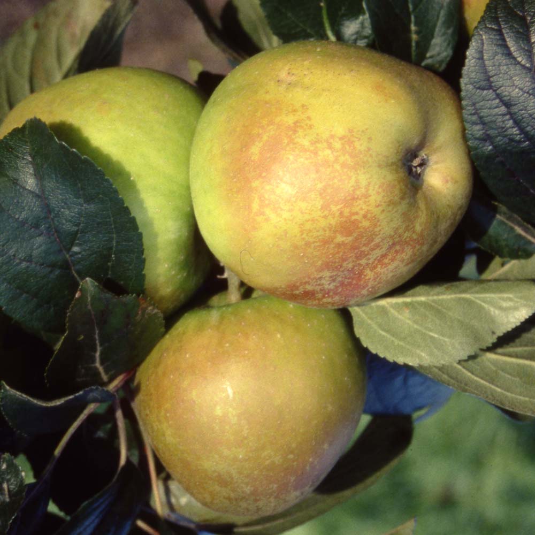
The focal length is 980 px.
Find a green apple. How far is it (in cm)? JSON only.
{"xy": [329, 172], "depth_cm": 24.6}
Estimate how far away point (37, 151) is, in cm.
25.9
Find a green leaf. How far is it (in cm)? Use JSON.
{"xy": [102, 337], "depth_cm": 26.9}
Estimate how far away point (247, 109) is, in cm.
25.8
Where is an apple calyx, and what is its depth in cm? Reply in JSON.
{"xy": [416, 166], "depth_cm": 26.1}
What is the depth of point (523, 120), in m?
0.262
